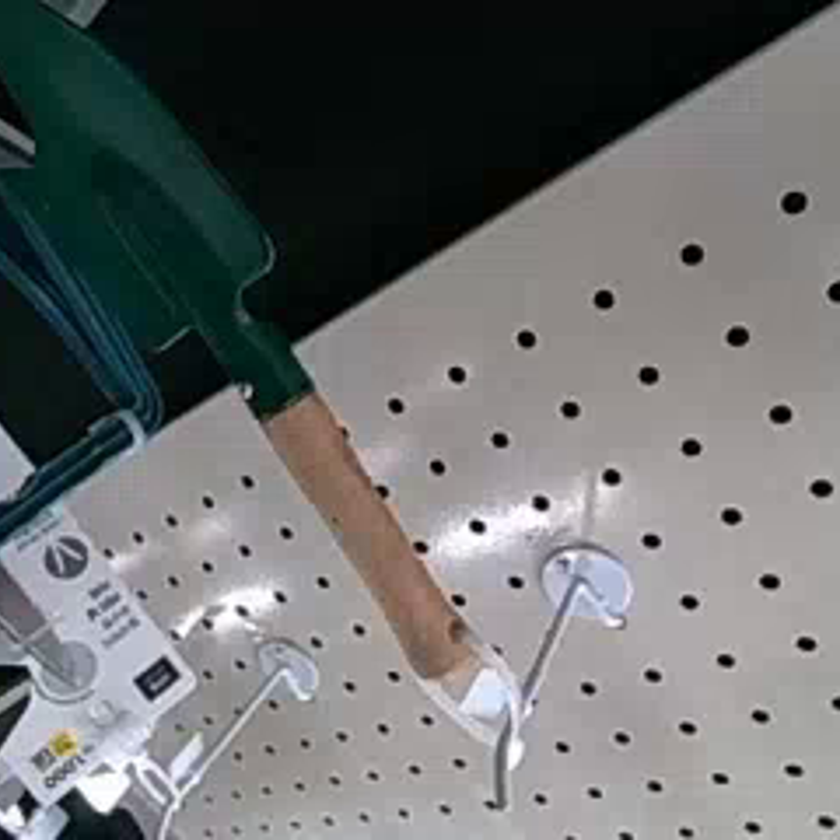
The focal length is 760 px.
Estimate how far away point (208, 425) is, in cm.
32.9
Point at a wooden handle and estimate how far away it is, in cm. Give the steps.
Position in the image: (306, 435)
Opposite edges: (290, 410), (454, 671)
Size in pixels = sqrt((454 - 290)**2 + (671 - 410)**2) = 308 px
Real size ~ 8.4 cm
Depth = focal length * real size / size in pixels = 760 * 8.4 / 308 = 20.7 cm
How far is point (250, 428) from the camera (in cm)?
32.0
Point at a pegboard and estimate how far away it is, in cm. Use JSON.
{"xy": [754, 369], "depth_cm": 23.1}
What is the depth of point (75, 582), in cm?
30.5
